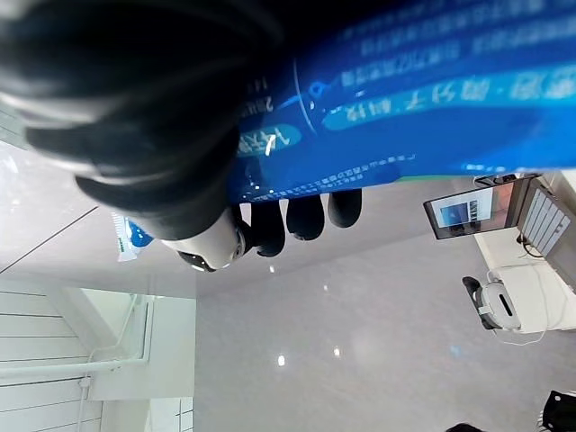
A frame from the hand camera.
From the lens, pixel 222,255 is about 11.7 centimeters away.
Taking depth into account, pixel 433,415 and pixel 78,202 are 153.6 centimeters apart.
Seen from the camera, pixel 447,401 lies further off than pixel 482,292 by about 19.7 centimeters.
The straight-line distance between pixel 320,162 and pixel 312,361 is 165.7 centimeters.
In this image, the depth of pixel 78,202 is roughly 79.7 centimeters.
